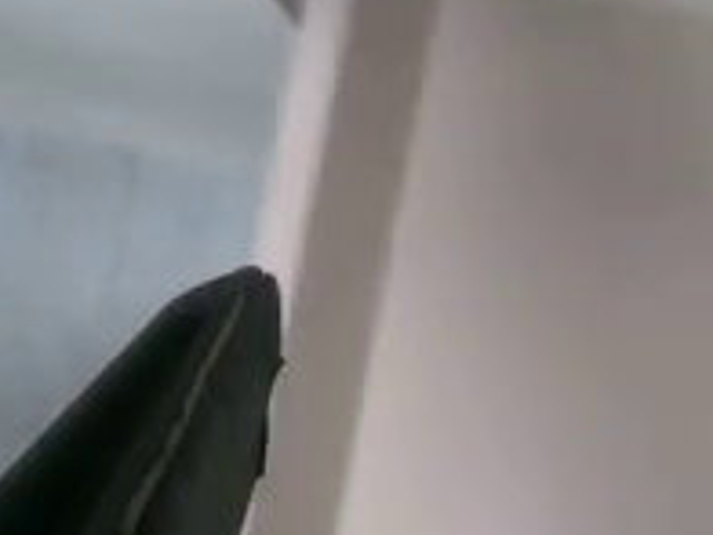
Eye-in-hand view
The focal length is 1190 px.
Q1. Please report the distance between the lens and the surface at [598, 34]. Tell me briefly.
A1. From the lens, the surface at [598, 34] is about 0.600 metres away.

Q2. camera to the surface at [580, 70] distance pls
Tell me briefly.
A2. Seen from the camera, the surface at [580, 70] lies at a depth of 0.599 metres.

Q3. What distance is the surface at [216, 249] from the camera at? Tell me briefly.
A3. Along the camera's viewing axis, the surface at [216, 249] is 1.042 metres out.

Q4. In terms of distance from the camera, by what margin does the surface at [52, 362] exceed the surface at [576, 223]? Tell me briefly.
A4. Relative to the surface at [576, 223], the surface at [52, 362] is further back by 0.473 metres.

